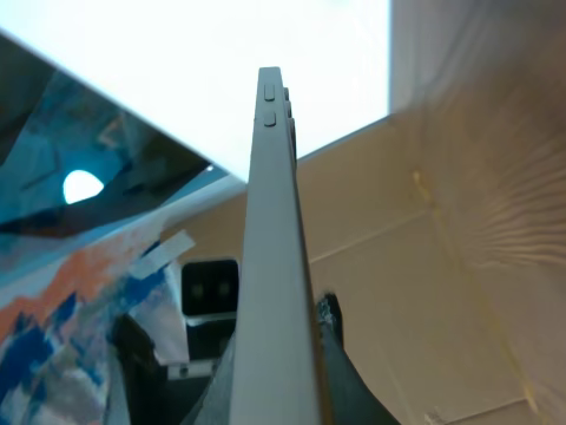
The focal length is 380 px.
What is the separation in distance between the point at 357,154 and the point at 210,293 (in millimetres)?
631

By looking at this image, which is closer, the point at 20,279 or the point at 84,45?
the point at 84,45

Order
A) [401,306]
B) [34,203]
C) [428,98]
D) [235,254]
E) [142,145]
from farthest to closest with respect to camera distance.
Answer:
[235,254] → [401,306] → [34,203] → [142,145] → [428,98]

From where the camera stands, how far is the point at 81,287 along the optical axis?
95.4cm

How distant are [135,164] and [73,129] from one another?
15.8 centimetres

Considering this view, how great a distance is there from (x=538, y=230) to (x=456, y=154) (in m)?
0.16

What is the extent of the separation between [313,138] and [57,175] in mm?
479

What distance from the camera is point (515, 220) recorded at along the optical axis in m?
0.40

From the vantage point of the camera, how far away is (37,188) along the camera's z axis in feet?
2.09

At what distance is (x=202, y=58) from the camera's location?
463mm

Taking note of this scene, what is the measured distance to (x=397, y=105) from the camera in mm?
697

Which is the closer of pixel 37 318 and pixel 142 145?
pixel 142 145

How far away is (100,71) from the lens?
1.424ft

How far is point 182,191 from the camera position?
92.1cm

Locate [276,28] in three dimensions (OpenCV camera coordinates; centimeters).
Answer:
(-0.8, -21.7, 44.9)

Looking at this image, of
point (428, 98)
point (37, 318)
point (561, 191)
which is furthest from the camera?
point (37, 318)

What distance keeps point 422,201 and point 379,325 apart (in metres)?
0.27

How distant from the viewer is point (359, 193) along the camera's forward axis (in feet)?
2.67

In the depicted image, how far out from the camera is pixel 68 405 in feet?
3.05

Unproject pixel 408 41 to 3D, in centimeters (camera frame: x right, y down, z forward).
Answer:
(15.6, -21.2, 47.7)

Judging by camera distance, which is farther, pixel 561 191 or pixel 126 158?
pixel 126 158

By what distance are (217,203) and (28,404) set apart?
71.7cm

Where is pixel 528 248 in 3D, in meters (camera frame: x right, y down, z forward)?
(0.256, 0.037, 0.404)
